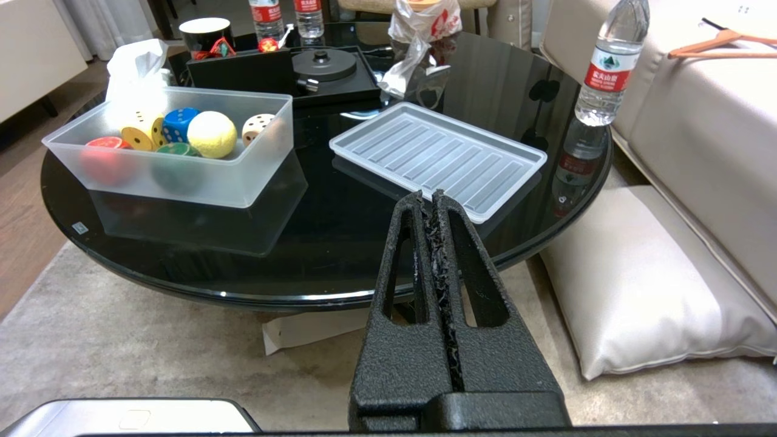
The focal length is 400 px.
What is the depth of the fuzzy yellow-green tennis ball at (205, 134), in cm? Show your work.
Actual span: about 6.3 cm
Edge pixels: (187, 134), (236, 134)
Span in the image = 236 - 187 = 49 px
Distance = focal length * actual span / span in the image = 400 * 6.3 / 49 = 51.4 cm
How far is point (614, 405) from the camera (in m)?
0.71
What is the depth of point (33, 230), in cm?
105.8
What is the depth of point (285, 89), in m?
0.68
